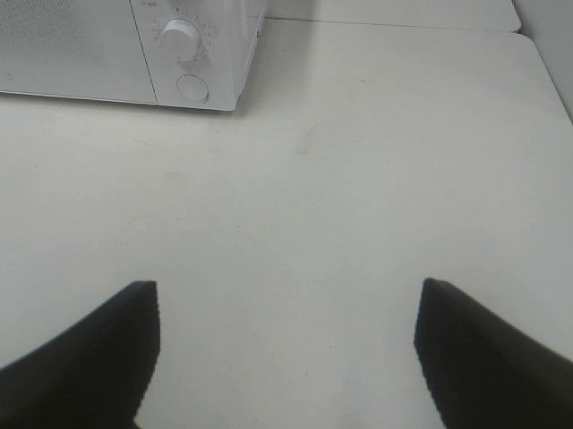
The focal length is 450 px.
Prompt: In a selfie-style mirrored version of this photo, is the microwave at (164, 53) on the left side?
A) no B) yes
Response: A)

Prompt: Would a leftward sideways sweep of the gripper, in the camera's view, be the direction that could clip the round button at (192, 87)?
A) no B) yes
Response: B)

Prompt: Hand placement for shoving the round button at (192, 87) toward the gripper: left or right side of it, from the camera's view?
A) right B) left
Response: B)

